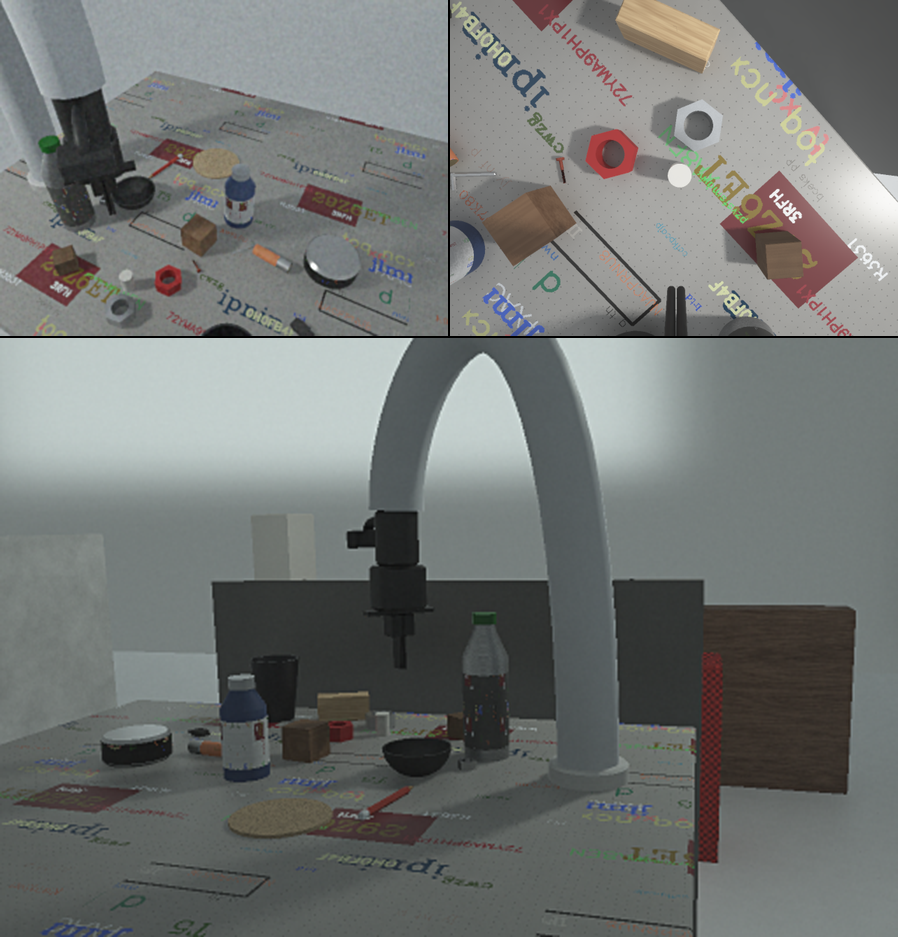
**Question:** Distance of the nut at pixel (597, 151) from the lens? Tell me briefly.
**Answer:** Roughly 243 millimetres from the viewpoint.

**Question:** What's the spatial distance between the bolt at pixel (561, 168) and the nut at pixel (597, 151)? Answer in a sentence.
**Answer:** It comes to 40 millimetres.

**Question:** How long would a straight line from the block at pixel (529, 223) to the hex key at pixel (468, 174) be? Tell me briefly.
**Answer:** Just about 93 millimetres.

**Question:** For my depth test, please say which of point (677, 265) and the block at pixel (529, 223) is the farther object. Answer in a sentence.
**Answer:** It's point (677, 265).

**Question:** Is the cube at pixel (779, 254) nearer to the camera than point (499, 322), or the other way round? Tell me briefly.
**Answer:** The cube at pixel (779, 254), by the look of it.

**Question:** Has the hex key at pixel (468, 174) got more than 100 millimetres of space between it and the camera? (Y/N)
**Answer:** Y

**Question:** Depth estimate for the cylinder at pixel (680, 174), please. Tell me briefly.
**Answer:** 227 millimetres or so.

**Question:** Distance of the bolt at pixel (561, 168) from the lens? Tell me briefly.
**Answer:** Roughly 254 millimetres.

